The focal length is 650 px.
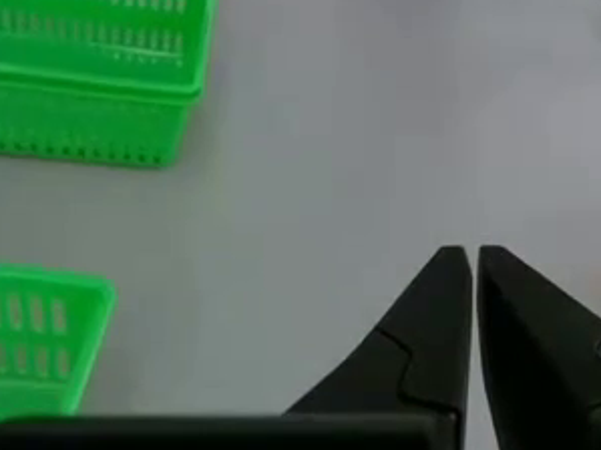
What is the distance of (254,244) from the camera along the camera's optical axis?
1.076 ft

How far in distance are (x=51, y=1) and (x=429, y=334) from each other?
365mm

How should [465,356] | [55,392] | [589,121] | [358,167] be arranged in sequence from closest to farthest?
1. [465,356]
2. [55,392]
3. [358,167]
4. [589,121]

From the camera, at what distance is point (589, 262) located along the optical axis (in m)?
0.34

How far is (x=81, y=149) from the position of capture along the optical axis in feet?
1.11

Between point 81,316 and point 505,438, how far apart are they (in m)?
0.19

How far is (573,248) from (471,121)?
4.35 inches

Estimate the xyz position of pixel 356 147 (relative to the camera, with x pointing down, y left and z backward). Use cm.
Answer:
(-4.5, -3.4, -38.3)

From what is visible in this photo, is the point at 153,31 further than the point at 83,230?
Yes

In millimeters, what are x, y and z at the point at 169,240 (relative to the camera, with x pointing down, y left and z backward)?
(6, 59, -324)

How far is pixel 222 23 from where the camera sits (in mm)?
448

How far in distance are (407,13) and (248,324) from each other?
298mm

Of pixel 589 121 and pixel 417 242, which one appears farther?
pixel 589 121

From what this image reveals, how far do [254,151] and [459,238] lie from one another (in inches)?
4.79

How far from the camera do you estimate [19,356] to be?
26.3 cm

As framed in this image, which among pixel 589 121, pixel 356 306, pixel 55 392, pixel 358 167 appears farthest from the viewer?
pixel 589 121

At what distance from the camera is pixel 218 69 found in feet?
1.36

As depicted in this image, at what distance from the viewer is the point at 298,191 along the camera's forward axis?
35.4cm

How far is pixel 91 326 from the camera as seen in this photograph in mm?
234

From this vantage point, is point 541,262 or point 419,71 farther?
point 419,71

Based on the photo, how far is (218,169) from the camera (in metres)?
0.36

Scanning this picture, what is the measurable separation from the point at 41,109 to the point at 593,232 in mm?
292

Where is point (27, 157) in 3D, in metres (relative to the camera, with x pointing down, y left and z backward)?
(-0.034, 0.130, -0.346)
